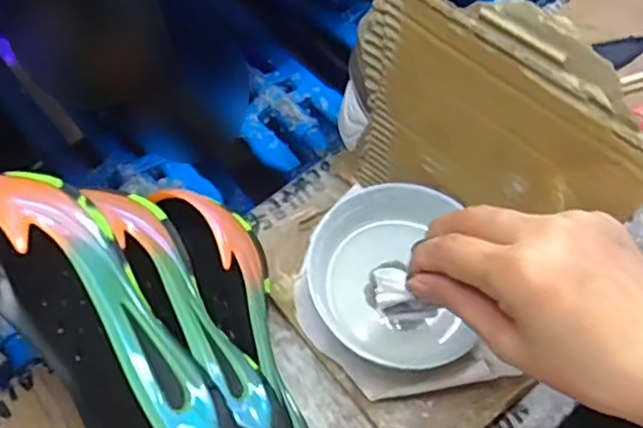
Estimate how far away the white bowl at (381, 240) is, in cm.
39.8
